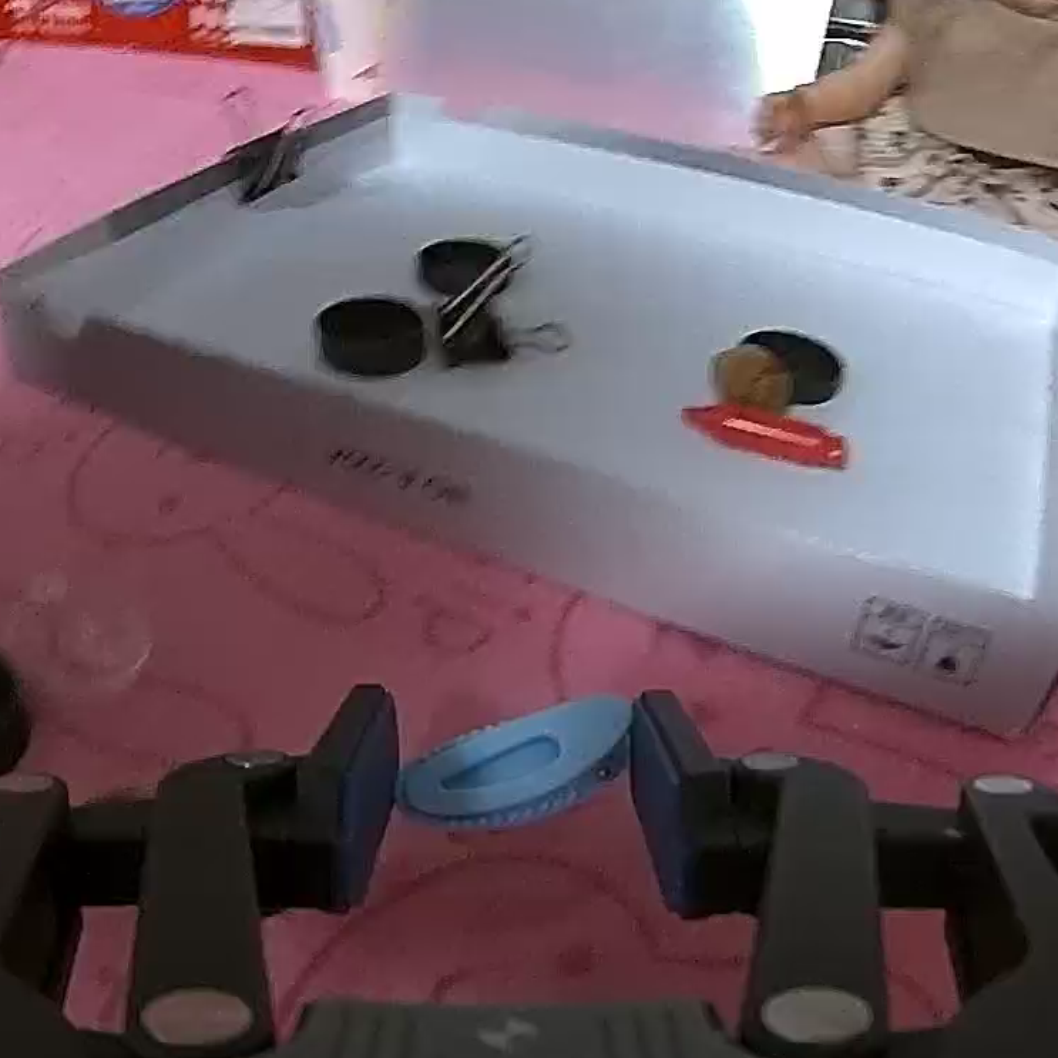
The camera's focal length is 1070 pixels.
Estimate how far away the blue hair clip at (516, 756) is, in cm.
15.1
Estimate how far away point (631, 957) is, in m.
0.163
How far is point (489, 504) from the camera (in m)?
0.233
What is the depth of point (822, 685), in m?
0.215
